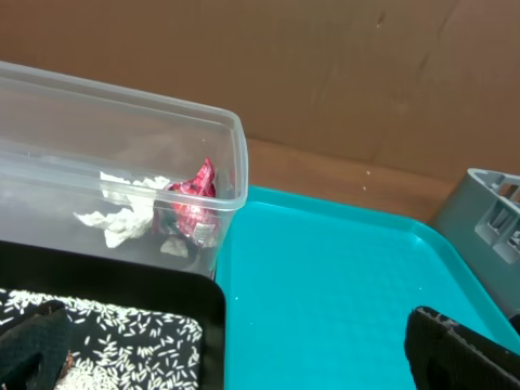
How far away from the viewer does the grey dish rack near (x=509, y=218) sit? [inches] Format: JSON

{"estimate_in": 15.9}

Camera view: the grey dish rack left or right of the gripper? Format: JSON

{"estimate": "right"}

